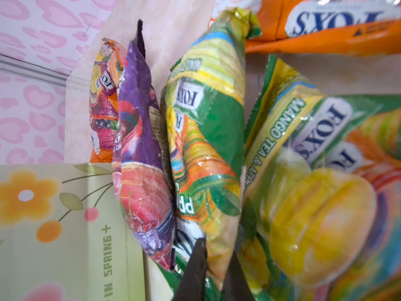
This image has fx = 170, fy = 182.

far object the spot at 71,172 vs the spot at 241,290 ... The spot at 71,172
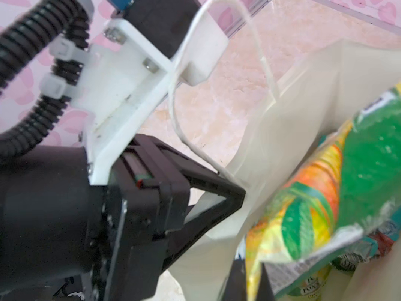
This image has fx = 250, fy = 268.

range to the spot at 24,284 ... 4.7 in
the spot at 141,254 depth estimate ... 4.4 in
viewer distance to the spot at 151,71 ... 5.0 in
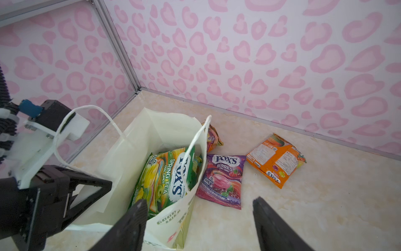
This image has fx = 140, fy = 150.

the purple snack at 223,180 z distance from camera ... 16.3 in
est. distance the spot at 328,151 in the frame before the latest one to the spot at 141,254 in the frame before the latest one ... 3.4 in
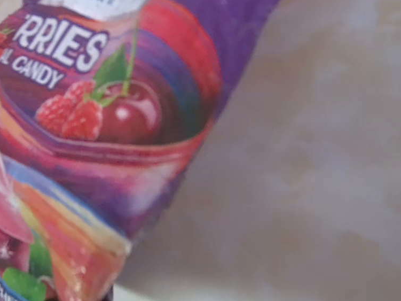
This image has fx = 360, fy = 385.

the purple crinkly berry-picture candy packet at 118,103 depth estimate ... 3.4 in
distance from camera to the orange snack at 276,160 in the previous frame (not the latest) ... 17.7 in
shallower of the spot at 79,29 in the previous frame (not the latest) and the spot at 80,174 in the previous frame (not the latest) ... The spot at 80,174 in the previous frame (not the latest)
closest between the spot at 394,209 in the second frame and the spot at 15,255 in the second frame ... The spot at 394,209 in the second frame
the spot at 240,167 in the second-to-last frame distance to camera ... 17.5 in
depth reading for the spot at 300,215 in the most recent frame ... 5.1 in
